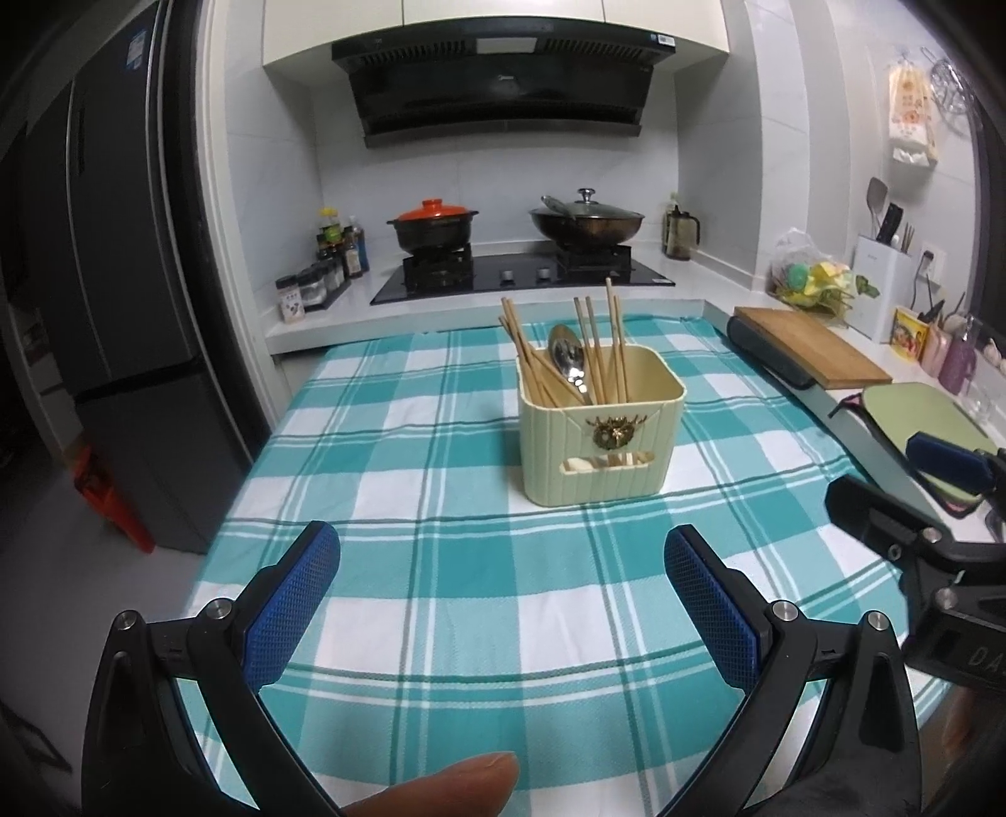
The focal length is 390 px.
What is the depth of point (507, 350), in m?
0.713
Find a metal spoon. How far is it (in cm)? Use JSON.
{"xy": [564, 344], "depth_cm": 41.6}
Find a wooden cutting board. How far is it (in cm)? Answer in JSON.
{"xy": [805, 339], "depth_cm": 54.7}
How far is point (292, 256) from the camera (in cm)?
89.7
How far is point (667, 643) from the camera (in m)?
0.258
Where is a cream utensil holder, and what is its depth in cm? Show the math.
Position in the image: (578, 455)
Endpoints: (520, 433), (681, 415)
Apparent size = sqrt((681 - 520)**2 + (433 - 415)**2) = 162 px
Real size ~ 15.6 cm
Depth = focal length * real size / apparent size = 390 * 15.6 / 162 = 37.6 cm
